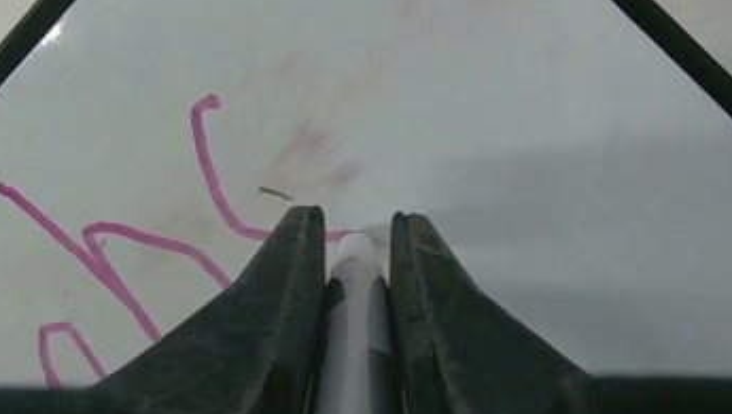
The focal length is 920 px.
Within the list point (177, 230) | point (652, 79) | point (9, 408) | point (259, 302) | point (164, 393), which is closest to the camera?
point (9, 408)

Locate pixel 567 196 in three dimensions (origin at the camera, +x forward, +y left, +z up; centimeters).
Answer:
(17.6, -3.8, 0.2)

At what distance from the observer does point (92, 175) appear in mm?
191

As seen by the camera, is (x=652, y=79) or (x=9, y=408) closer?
(x=9, y=408)

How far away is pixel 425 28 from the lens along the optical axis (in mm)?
172

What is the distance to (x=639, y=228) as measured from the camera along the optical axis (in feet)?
0.57

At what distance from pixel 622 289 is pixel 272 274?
3.49 inches

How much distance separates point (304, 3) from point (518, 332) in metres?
0.10

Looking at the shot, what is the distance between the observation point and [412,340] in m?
0.09

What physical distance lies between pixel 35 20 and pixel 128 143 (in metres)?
0.03

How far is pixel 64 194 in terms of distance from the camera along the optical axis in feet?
0.63

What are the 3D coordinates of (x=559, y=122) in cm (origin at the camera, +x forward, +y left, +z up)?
(17.3, -3.6, 1.6)

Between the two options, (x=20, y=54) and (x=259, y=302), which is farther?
(x=20, y=54)

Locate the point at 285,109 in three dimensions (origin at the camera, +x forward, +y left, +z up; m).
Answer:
(0.180, 0.016, 0.019)

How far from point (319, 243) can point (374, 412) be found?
0.122 feet

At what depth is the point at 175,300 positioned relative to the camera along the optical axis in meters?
0.20

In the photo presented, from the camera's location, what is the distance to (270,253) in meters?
0.12

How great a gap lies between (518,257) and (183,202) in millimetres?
68

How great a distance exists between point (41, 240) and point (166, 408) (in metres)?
0.13

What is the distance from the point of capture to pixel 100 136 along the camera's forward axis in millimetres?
189

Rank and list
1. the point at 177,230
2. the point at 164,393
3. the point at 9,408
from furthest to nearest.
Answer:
the point at 177,230 > the point at 164,393 > the point at 9,408

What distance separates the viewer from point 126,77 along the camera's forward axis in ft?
0.61
